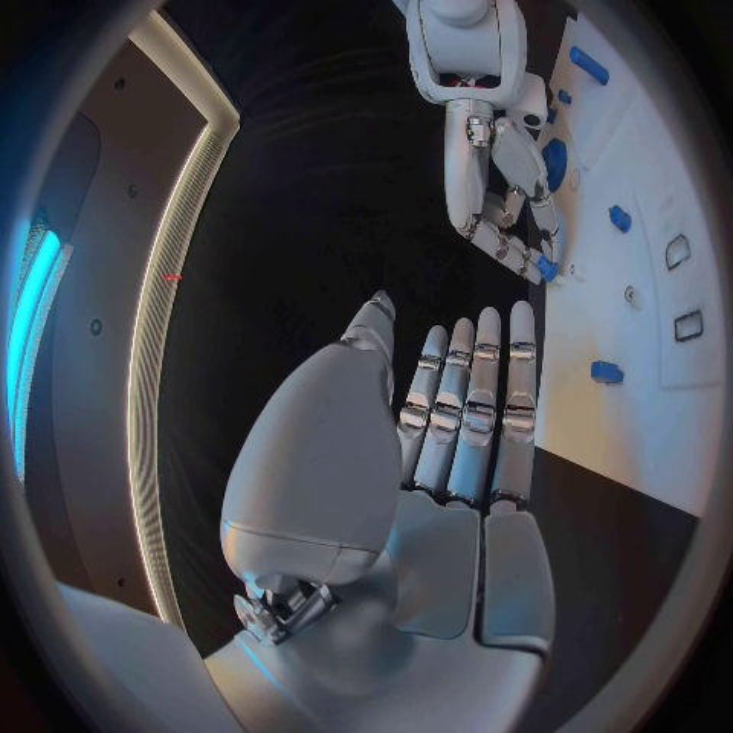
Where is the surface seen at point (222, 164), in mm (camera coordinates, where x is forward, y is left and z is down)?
(925, 989, -1083)

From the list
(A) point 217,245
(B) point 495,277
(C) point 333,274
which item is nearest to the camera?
(B) point 495,277

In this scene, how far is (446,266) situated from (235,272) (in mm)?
856

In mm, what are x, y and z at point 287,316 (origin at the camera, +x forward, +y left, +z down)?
(701, 292, -142)

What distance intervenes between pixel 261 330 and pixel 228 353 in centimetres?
19.9

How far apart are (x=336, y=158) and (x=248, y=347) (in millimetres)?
731

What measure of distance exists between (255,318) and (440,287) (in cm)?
67.2

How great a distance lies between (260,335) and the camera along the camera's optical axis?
722mm

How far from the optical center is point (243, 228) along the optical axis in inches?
31.37

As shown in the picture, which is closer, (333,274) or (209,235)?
(333,274)

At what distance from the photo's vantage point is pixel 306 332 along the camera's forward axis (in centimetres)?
68.1

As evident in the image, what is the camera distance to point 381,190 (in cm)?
65.9

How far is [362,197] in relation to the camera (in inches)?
26.44

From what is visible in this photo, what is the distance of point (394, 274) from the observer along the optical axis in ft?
2.065

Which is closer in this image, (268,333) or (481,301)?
(481,301)

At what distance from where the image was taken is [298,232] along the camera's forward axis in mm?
719

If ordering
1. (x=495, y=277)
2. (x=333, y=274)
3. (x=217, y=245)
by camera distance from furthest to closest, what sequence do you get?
1. (x=217, y=245)
2. (x=333, y=274)
3. (x=495, y=277)

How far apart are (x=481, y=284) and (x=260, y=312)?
2.557ft

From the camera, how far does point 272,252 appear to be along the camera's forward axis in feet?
2.427

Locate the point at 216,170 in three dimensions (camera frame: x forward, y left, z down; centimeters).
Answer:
(90.8, 101.5, -103.5)

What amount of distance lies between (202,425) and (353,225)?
3.127 ft

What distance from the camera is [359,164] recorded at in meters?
0.687

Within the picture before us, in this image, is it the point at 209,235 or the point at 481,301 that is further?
the point at 209,235
